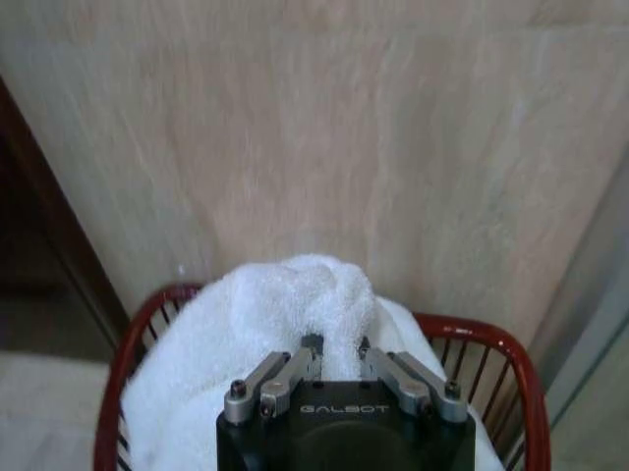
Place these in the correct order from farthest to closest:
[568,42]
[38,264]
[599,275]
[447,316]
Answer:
[38,264], [447,316], [599,275], [568,42]

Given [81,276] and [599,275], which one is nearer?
[599,275]

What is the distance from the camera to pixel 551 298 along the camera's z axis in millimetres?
273

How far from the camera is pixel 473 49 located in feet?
0.629

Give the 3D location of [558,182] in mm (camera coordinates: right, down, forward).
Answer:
(171, -31, 224)

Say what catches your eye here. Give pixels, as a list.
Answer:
- towel [285, 323]

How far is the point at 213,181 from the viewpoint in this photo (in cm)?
27.4

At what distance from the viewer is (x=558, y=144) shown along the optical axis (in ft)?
0.694

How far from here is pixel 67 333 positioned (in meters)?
0.685

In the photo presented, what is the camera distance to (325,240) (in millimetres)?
288

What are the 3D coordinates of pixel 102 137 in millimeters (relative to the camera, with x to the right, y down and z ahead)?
(-184, -66, 270)

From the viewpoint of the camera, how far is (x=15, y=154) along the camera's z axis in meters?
0.281

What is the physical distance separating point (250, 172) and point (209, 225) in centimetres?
6.8

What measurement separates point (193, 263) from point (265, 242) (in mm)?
90

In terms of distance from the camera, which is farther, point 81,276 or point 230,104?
point 81,276

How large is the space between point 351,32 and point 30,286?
72.7 centimetres

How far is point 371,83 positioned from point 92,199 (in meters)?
0.280

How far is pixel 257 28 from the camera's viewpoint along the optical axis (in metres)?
0.206
